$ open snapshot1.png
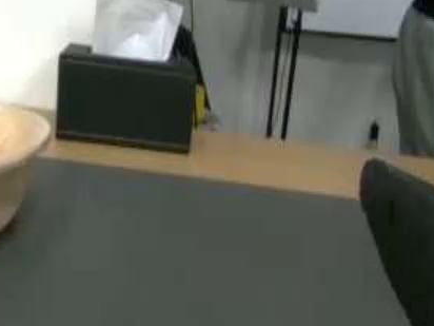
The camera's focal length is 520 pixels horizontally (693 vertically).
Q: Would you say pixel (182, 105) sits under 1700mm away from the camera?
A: yep
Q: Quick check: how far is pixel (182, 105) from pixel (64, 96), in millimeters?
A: 167mm
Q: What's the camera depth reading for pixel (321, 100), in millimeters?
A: 2927mm
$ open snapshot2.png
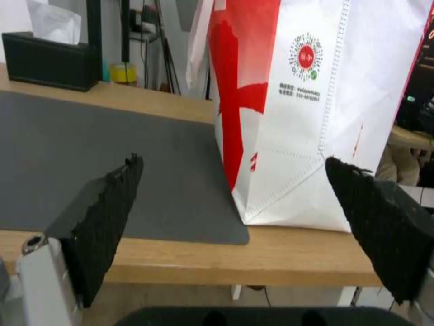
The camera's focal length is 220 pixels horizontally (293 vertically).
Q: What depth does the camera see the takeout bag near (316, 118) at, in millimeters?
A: 285mm
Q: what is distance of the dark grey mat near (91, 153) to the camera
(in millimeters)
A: 428mm
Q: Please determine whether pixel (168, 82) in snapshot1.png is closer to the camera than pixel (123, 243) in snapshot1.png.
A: nope
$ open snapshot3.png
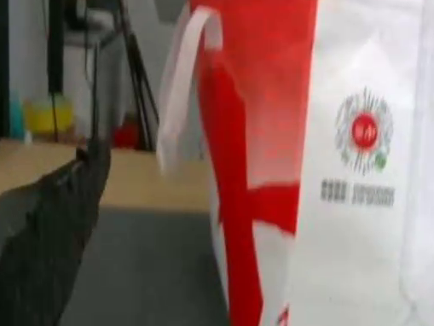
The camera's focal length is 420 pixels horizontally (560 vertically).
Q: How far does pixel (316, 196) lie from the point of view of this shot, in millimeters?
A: 281mm
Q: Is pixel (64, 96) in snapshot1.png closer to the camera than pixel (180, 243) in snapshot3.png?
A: nope
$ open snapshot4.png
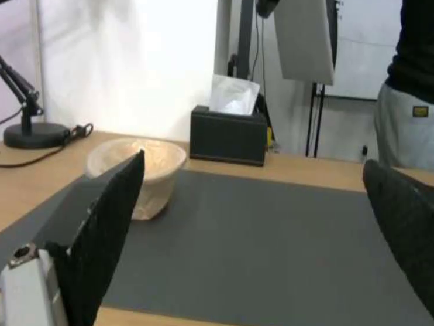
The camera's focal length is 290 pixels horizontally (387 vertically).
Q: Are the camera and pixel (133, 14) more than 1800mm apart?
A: nope
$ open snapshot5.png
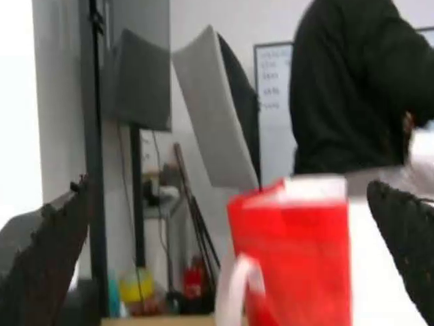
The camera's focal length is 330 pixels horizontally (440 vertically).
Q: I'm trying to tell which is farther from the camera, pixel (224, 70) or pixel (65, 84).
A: pixel (224, 70)
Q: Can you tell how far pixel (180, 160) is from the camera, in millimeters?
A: 2641mm
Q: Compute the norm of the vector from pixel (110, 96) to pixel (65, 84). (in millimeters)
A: 263mm
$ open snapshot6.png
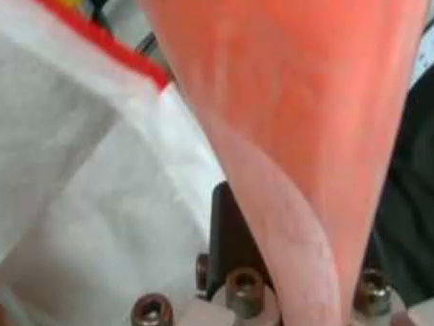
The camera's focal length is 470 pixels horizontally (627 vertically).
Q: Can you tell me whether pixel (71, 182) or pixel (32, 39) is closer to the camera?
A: pixel (32, 39)
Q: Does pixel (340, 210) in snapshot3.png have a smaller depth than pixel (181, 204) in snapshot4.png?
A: yep
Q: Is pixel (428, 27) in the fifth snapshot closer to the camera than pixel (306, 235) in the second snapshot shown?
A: nope
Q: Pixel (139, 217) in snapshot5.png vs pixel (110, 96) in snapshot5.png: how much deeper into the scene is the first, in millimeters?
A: 684mm
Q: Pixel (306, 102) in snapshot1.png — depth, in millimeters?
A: 2921mm
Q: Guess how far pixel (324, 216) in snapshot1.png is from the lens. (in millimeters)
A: 625mm
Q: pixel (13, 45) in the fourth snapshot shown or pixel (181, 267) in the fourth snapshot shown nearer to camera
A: pixel (181, 267) in the fourth snapshot shown
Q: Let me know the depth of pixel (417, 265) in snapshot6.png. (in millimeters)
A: 752mm
